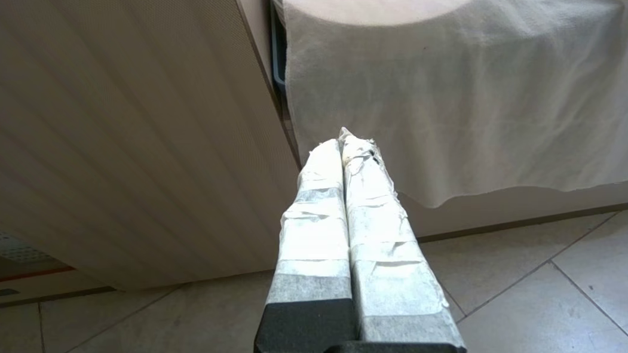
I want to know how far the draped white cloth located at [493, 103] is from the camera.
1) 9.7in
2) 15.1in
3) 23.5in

2) 15.1in

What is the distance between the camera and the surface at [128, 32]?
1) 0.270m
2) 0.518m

1) 0.270m

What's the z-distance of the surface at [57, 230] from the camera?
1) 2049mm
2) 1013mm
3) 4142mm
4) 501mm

4) 501mm

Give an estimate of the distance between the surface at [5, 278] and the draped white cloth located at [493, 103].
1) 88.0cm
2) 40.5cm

1) 88.0cm

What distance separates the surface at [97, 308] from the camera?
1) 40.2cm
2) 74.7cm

2) 74.7cm

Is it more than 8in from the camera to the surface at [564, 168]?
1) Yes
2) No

1) Yes

